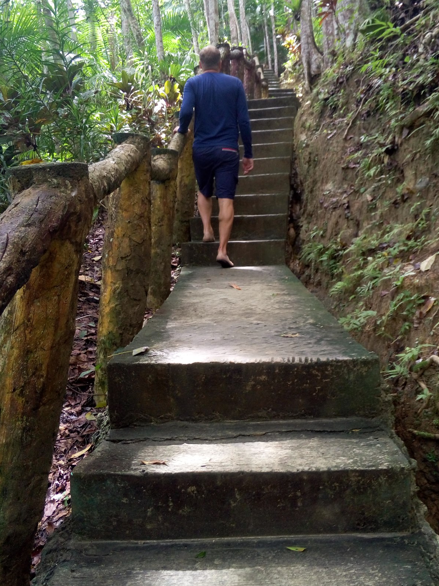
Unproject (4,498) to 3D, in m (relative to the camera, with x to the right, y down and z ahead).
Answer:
(-0.72, 0.69, 1.74)

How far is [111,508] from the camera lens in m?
1.74

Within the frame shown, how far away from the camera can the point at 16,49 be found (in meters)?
5.57

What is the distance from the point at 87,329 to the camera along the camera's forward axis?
4.22 metres

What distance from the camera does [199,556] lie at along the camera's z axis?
165 cm

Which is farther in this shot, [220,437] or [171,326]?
[171,326]

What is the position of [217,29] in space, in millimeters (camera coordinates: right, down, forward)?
(-28, -6154, 12117)

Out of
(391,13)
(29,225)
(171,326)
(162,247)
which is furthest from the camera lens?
(391,13)

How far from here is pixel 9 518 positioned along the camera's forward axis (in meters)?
1.75

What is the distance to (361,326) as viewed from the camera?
123 inches

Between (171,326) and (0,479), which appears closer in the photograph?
(0,479)

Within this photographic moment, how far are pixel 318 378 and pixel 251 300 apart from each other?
4.52 ft

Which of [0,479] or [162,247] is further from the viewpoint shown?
[162,247]

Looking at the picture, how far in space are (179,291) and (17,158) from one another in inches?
103

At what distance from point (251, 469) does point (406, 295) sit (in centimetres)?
155

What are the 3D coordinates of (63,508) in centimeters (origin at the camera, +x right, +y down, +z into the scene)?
(-81, 112, 267)

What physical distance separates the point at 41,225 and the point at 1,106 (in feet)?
15.5

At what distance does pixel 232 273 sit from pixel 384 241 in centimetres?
143

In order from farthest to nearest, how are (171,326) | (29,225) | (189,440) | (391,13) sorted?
(391,13), (171,326), (189,440), (29,225)

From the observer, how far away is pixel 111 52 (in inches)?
409

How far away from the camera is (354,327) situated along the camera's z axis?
313 cm

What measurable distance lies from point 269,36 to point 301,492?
83.3 feet

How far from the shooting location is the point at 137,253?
301 centimetres
